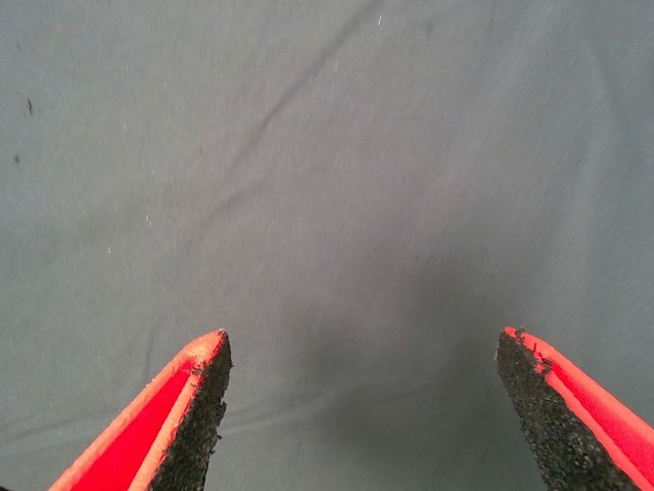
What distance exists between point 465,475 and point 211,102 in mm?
197

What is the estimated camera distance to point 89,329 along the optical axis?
17.6 centimetres

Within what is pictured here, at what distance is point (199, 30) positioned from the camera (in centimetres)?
15.9

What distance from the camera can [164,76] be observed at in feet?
0.526

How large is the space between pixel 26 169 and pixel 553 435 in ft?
0.687

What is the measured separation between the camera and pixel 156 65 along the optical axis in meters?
0.160

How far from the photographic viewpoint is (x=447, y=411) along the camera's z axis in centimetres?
17.4

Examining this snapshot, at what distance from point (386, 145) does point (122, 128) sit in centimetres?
11.0

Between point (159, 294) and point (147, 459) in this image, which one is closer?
point (147, 459)

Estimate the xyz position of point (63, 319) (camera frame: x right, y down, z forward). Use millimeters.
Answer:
(-120, 30, 175)

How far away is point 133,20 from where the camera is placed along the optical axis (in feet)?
0.525

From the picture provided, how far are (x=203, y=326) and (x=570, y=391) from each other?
5.59 inches

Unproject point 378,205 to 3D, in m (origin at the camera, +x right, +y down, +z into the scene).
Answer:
(0.020, -0.020, 0.164)

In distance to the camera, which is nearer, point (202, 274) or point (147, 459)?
point (147, 459)

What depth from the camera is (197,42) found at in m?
0.159

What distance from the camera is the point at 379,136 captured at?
0.160 metres

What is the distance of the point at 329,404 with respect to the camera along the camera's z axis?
0.579 feet

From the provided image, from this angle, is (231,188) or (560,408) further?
(231,188)

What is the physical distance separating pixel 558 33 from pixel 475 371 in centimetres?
14.2

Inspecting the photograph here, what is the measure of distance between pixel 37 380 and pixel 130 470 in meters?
0.159

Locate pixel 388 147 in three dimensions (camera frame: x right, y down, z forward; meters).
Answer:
(0.024, -0.043, 0.161)
